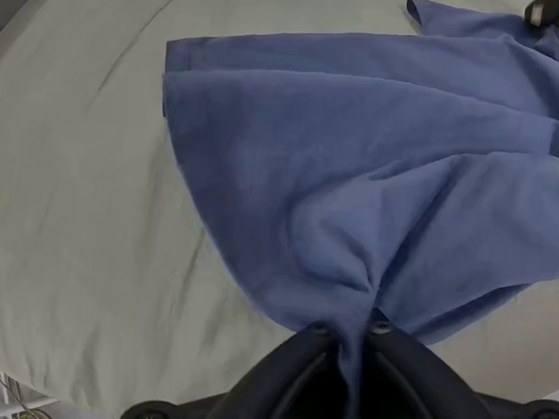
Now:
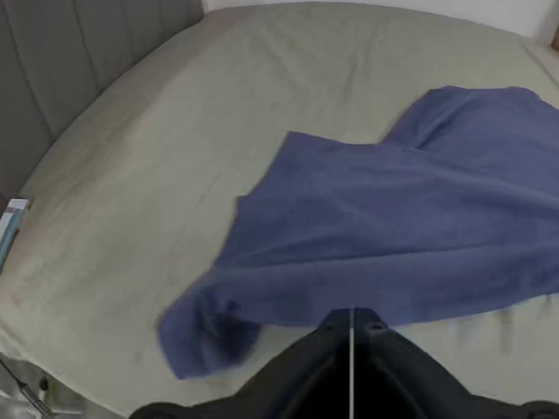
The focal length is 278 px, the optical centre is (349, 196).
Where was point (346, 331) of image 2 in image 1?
on the gripper
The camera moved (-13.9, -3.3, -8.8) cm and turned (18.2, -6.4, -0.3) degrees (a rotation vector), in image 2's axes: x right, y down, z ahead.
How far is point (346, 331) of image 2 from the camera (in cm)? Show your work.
Same point in image 1: it moves with the camera, so can't triangulate
Depth ~ 9.2 cm
